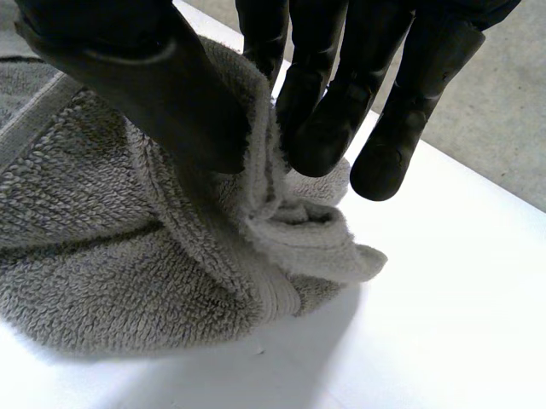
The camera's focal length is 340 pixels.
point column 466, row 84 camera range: 547 mm.
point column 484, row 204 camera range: 489 mm.
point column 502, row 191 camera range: 542 mm.
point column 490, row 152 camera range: 558 mm.
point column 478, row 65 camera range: 530 mm.
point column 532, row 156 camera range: 528 mm.
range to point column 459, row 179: 522 mm.
